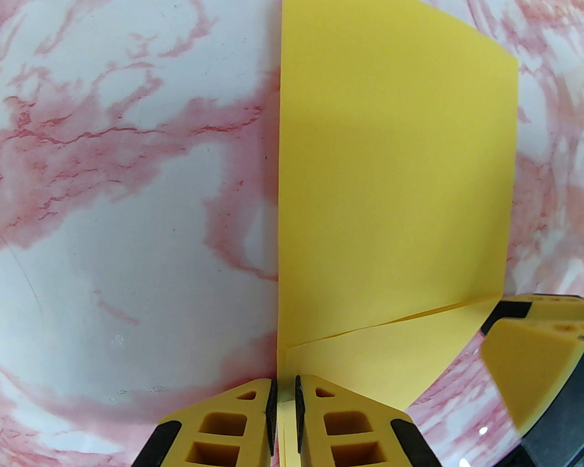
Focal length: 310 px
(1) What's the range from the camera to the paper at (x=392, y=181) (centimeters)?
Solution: The camera is 8.3 cm from the paper at (x=392, y=181).
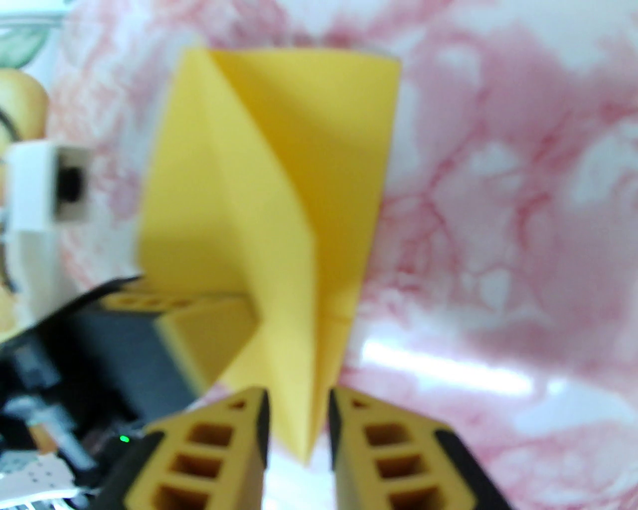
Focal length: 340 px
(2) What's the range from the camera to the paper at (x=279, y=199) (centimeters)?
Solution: The camera is 11.9 cm from the paper at (x=279, y=199).
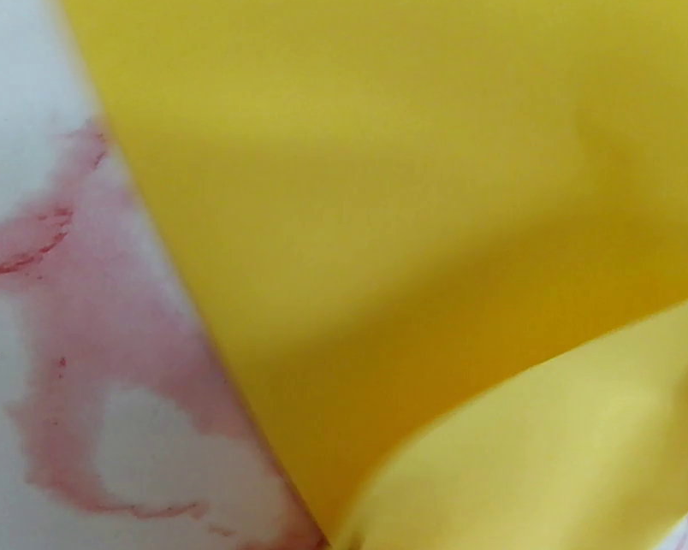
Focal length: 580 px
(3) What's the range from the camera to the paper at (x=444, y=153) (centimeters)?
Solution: The camera is 7.9 cm from the paper at (x=444, y=153).
